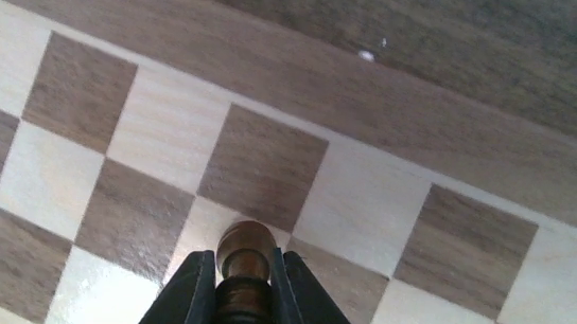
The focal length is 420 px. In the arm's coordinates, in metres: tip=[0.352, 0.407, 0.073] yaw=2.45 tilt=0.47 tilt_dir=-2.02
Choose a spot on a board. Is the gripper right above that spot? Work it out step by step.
Board: pixel (163, 128)
Spot straight below the gripper: (242, 276)
Gap right in the picture ≈ -0.027 m
Gap up in the picture ≈ 0.034 m
Picture right, in the arm's axes = (cos(yaw), sin(yaw)) = (cos(2.45), sin(2.45)) = (-0.770, 0.638)
Picture up, in the arm's axes = (-sin(yaw), cos(yaw)) = (-0.638, -0.770)
Move = gap right × picture right + gap up × picture up = -0.027 × (-0.770, 0.638) + 0.034 × (-0.638, -0.770) = (-0.001, -0.043) m
Target = tip + move = (0.352, 0.407) + (-0.001, -0.043) = (0.351, 0.364) m
Distance to move = √((-0.001)² + (-0.043)²) = 0.043 m
Lined up (within 0.02 m)? 0.043 ≥ 0.02, so no
